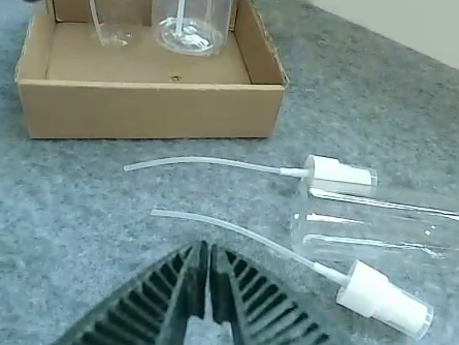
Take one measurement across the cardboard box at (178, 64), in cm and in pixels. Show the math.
Physical size ≈ 15.6 cm
Endpoints: (16, 66), (280, 63)
Size in pixels = √((280 - 16)² + (66 - 63)²) = 264 px
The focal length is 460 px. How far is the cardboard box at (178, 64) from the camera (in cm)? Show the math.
Distance from the camera = focal length × physical size / size in pixels = 460 × 15.6 / 264 = 27.2 cm
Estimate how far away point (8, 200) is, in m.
0.24
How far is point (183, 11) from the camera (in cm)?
33.8
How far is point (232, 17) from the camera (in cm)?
39.5
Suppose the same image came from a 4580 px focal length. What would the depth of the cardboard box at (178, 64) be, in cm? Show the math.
Distance from the camera = focal length × physical size / size in pixels = 4580 × 15.6 / 264 = 270.6 cm
